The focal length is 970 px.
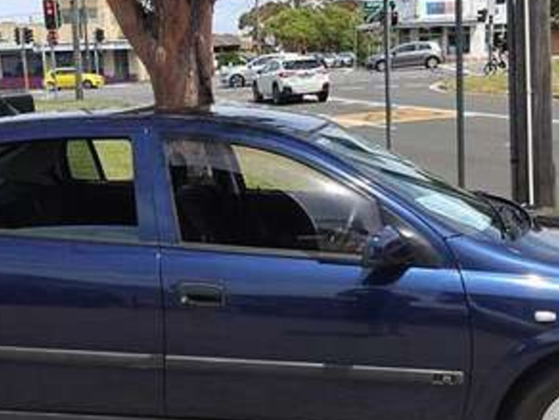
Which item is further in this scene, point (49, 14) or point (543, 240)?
point (49, 14)

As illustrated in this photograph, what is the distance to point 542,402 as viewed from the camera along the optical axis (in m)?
3.68

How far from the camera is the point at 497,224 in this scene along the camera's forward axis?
13.7 feet

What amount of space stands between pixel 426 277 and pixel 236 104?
1.85 metres

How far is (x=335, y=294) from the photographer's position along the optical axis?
3713 millimetres

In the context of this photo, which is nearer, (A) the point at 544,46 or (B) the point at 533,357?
(B) the point at 533,357

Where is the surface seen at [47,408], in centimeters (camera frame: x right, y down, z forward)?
(-97, 83, 405)

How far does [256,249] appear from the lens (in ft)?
12.7

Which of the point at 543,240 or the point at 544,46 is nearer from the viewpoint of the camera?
the point at 543,240

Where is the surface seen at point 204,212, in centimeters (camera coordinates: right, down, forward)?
(-31, 1, 404)

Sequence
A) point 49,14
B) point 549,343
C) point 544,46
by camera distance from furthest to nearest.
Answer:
point 49,14 > point 544,46 > point 549,343

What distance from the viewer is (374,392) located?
3.76 m

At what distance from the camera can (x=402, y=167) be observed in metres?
4.50

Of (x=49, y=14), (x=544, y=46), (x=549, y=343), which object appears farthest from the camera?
(x=49, y=14)

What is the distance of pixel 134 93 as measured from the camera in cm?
5152

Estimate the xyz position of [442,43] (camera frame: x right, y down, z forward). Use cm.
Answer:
(1091, -1113, 6520)

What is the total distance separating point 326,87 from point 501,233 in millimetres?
27517

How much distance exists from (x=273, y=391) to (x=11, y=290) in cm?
114

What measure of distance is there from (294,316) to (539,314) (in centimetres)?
91

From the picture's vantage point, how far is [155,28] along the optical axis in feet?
25.4

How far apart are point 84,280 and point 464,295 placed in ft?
4.90

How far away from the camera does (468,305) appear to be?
3.65m

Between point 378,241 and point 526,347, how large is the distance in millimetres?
674
